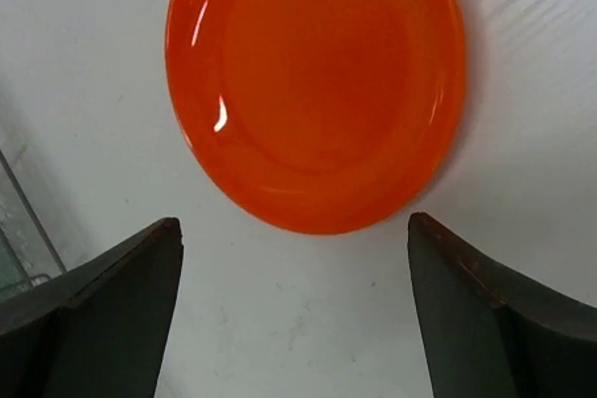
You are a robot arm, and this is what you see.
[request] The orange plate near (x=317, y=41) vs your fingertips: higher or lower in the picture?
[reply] higher
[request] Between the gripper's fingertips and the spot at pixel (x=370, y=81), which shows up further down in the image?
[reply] the gripper's fingertips
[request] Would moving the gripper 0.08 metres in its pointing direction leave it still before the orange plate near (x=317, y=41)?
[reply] yes
